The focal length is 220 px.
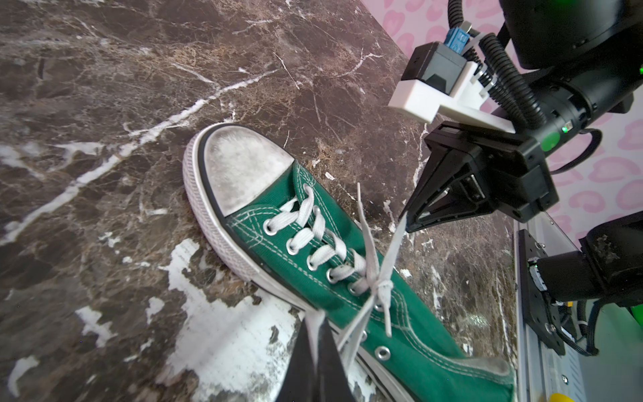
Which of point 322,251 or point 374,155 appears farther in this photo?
point 374,155

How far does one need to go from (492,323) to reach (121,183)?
388mm

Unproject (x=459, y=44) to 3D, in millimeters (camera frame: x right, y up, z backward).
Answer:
(108, 107, -163)

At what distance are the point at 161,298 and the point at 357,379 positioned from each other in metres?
0.140

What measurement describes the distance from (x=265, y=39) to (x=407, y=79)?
0.196 meters

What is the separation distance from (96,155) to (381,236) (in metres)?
0.235

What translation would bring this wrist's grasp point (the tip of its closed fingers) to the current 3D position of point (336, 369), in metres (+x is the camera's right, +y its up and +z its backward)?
(0.008, 0.005, 0.028)

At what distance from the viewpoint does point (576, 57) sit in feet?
0.531

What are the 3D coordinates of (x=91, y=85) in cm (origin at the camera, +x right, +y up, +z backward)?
(-15.2, 7.5, -15.4)

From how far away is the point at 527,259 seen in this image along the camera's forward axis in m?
0.374

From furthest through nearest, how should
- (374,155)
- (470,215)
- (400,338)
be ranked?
(374,155)
(470,215)
(400,338)

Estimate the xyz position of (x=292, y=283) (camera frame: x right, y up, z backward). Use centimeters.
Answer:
(-1.2, -4.5, -13.2)

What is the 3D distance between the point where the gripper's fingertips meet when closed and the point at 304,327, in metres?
0.012

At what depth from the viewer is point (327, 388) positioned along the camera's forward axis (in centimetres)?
6.0

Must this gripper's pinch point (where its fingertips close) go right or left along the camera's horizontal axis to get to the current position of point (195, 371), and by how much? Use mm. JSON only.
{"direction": "left", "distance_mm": 62}

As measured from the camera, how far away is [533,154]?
0.512ft

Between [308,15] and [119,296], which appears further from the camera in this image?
[308,15]

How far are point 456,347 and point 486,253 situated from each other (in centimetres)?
22.2

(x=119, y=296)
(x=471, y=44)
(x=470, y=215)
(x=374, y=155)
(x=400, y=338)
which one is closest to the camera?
(x=119, y=296)

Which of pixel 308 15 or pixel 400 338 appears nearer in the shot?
pixel 400 338

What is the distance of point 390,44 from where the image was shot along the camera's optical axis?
51.9 cm

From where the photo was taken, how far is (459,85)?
0.163 meters

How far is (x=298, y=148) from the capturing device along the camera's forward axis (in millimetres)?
228

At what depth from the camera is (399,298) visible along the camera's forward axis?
16.1 cm

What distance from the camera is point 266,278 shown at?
0.137 metres

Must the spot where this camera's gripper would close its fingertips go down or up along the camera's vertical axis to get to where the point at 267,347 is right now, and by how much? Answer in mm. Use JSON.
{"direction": "down", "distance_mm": 35}

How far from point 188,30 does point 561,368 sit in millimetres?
580
